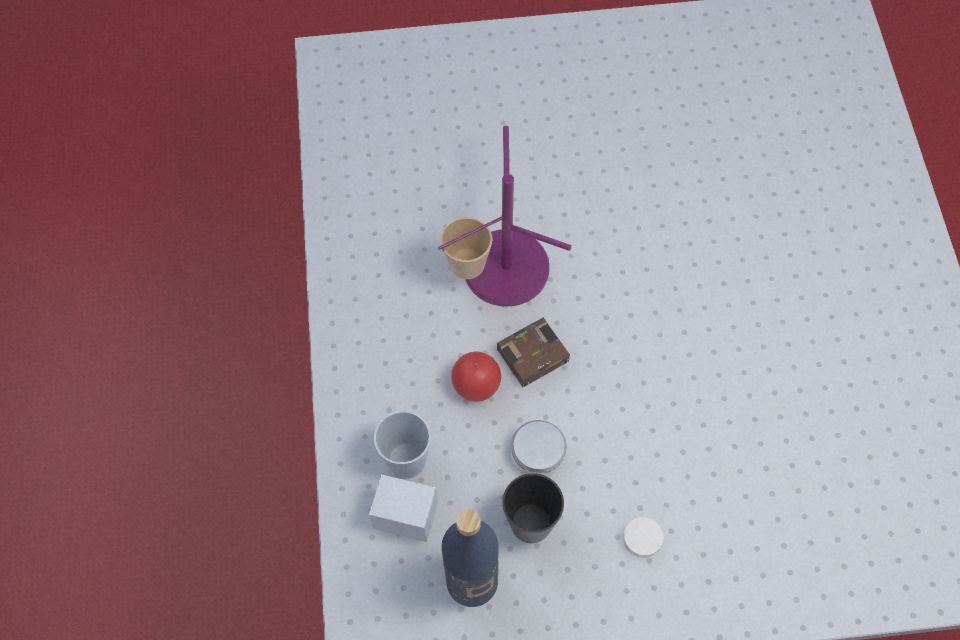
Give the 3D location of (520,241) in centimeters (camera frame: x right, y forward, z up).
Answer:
(6.8, 197.7, 13.2)

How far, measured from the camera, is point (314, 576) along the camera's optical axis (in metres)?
2.688

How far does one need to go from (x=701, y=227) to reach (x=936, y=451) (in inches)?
20.49

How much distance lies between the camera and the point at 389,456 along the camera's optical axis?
181.5cm

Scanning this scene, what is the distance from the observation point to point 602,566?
1.742m

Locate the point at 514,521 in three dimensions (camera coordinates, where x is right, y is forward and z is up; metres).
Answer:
(0.052, 1.770, -0.303)

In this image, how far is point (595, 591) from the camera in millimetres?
1725

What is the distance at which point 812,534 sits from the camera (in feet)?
5.775

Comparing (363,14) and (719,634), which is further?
(363,14)

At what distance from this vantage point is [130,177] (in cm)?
318.1

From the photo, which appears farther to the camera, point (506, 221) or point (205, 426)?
point (205, 426)

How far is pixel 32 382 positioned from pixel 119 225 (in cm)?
47.7

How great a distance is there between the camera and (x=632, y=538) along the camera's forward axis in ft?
5.719

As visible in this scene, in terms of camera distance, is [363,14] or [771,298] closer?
[771,298]

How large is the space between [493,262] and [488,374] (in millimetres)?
234

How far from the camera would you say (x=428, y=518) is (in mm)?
1716

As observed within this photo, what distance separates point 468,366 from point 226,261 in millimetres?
1422

